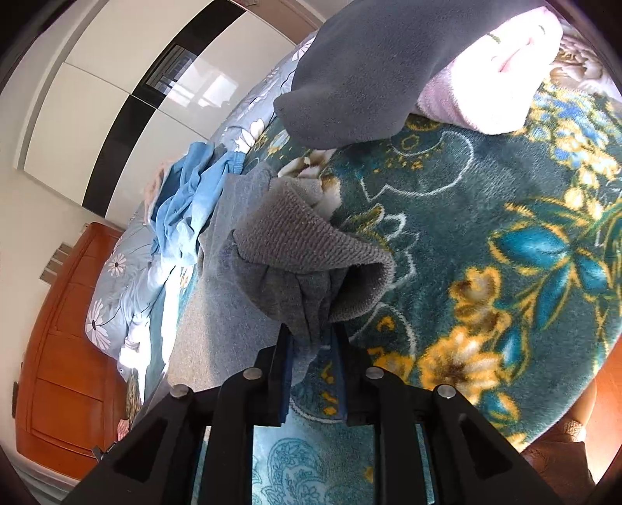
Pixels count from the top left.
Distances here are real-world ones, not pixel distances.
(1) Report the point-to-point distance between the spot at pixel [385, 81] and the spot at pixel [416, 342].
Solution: 5.3 inches
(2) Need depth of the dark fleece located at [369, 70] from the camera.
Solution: 3.5 inches
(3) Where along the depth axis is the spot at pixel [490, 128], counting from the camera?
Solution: 3.7 inches
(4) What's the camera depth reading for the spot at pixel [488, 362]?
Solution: 3.2 inches
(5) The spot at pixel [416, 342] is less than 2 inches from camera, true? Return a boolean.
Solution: False
